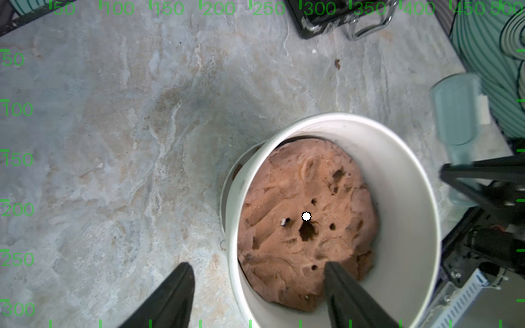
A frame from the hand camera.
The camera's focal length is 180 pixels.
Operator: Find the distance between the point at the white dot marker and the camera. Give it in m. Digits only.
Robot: 0.205
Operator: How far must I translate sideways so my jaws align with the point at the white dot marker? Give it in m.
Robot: 0.052 to the right
